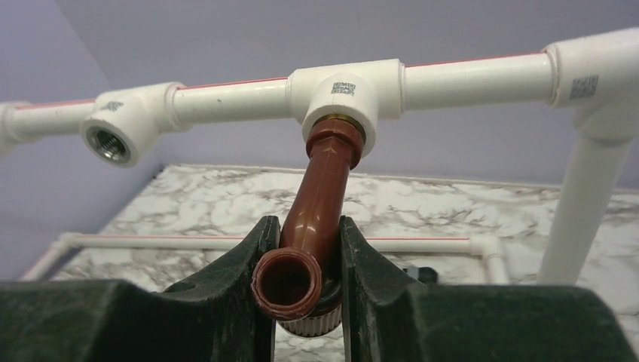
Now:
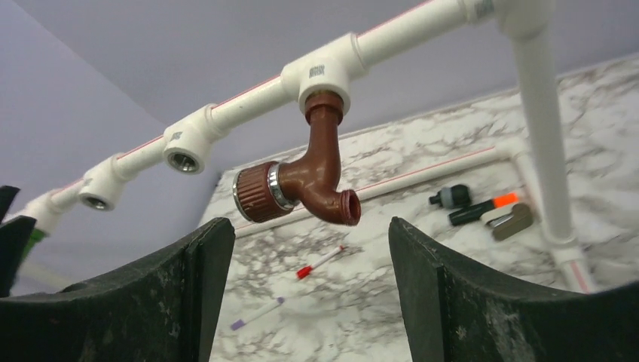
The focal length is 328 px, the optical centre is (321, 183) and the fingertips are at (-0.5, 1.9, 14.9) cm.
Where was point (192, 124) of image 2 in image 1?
[142, 100]
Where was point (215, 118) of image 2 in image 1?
[177, 103]
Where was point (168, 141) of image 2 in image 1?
[98, 109]
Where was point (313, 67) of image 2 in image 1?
[340, 82]
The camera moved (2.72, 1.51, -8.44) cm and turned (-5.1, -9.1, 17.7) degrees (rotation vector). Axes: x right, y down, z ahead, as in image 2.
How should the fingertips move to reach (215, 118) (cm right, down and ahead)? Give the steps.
In image 1: (177, 103)
Lens distortion: small
Without the rotation = (177, 103) rotated by (5.1, 9.1, -17.7) degrees = (212, 116)
Disparity in x = 212 - 215 = -3 px, too small to triangulate
Depth by eye ≈ 29.1 cm
Right of the camera = (x - centre x) × depth / focal length = (215 - 321) × 29.1 / 328 = -9.4 cm
Down from the camera = (y - centre y) × depth / focal length = (118 - 183) × 29.1 / 328 = -5.8 cm
Offset = (right, down, depth) - fingertips = (-9.4, -5.8, 29.1) - (-0.5, 1.9, 14.9) = (-8.9, -7.7, 14.2) cm
Would closing now pinch that exact spot? no
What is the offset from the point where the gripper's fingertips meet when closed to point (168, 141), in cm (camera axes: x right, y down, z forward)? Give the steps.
In image 1: (98, 109)
Lens distortion: small
Without the rotation = (98, 109) rotated by (5.1, 9.1, -17.7) degrees = (149, 145)
Disparity in x = 149 - 168 = -19 px
Pixels from centre = 149 - 321 = -172 px
Depth = (focal length × move right - pixels from centre × move ahead) / disparity = (328 × 2.72 - (-172) × (-8.44)) / (-19) = (892.16 - 1451.68) / (-19) = -559.52 / (-19) = 29.4 cm
Right of the camera = (x - centre x) × depth / focal length = (168 - 321) × 29.4 / 328 = -13.7 cm
Down from the camera = (y - centre y) × depth / focal length = (141 - 183) × 29.4 / 328 = -3.8 cm
Offset = (right, down, depth) - fingertips = (-13.7, -3.8, 29.4) - (-0.5, 1.9, 14.9) = (-13.2, -5.7, 14.5) cm
Would closing now pinch that exact spot? no
